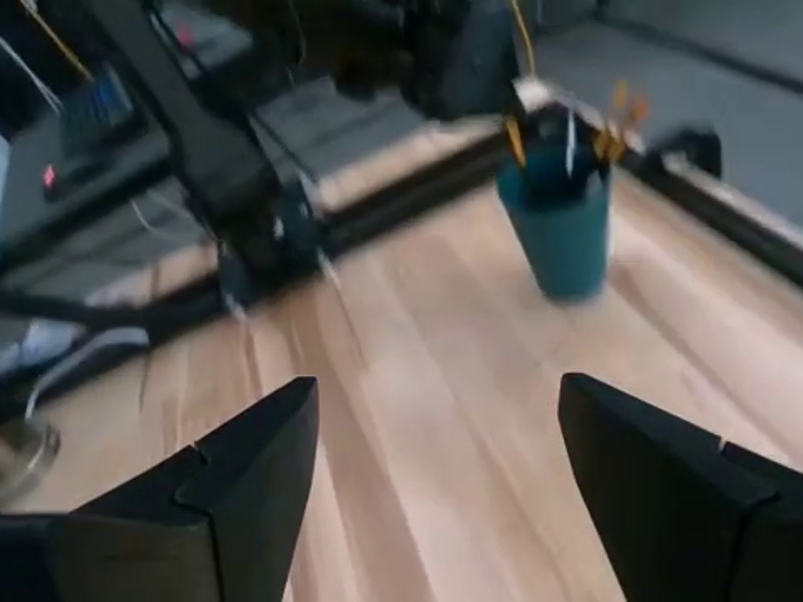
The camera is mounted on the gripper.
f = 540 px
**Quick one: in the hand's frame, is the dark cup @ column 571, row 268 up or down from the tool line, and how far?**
67 millimeters down

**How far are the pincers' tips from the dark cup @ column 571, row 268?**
~331 millimeters

